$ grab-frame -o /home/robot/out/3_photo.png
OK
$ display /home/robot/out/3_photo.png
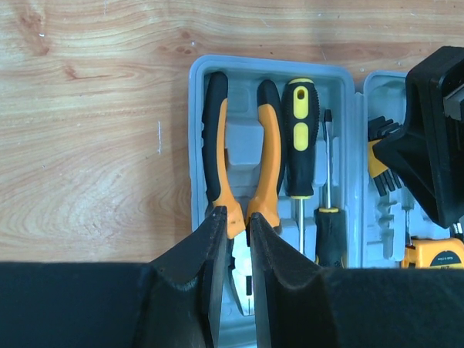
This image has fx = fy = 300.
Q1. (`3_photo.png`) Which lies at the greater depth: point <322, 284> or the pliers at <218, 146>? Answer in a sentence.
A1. Out of point <322, 284> and the pliers at <218, 146>, the one further from the camera is the pliers at <218, 146>.

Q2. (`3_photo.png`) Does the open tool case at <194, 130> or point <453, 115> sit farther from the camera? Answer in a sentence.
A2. Given the open tool case at <194, 130> and point <453, 115>, the farther one from the lens is the open tool case at <194, 130>.

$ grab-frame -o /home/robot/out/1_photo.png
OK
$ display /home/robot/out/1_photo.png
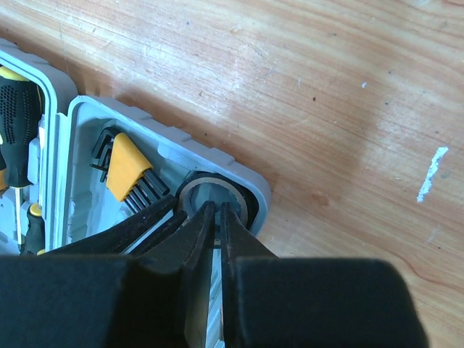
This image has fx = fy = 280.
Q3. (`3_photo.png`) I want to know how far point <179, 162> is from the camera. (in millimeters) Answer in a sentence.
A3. Looking through the camera, point <179, 162> is about 210 mm away.

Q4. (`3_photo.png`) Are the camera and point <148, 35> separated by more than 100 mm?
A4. Yes.

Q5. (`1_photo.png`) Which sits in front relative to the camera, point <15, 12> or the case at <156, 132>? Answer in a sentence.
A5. When point <15, 12> and the case at <156, 132> are compared by distance to the camera, the closer is the case at <156, 132>.

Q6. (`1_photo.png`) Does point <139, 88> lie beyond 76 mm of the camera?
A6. Yes.

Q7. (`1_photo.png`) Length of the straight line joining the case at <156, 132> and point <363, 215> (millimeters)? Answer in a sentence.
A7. The 3D distance between the case at <156, 132> and point <363, 215> comes to 108 mm.

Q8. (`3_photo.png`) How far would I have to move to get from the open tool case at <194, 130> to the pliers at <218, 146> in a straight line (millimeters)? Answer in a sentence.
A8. The distance separating the open tool case at <194, 130> and the pliers at <218, 146> is roughly 18 mm.

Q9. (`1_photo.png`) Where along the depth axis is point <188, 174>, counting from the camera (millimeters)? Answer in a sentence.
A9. From where the picture was taken, point <188, 174> is about 150 mm away.

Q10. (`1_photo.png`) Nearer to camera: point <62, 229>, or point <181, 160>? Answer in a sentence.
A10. Out of point <62, 229> and point <181, 160>, closest to the camera is point <181, 160>.

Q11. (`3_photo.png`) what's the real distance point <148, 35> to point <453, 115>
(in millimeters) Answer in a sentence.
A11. The vector from point <148, 35> to point <453, 115> has a length of 180 mm.

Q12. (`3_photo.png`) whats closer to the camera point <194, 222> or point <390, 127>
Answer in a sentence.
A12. Between point <194, 222> and point <390, 127>, the one closer to the camera is point <194, 222>.

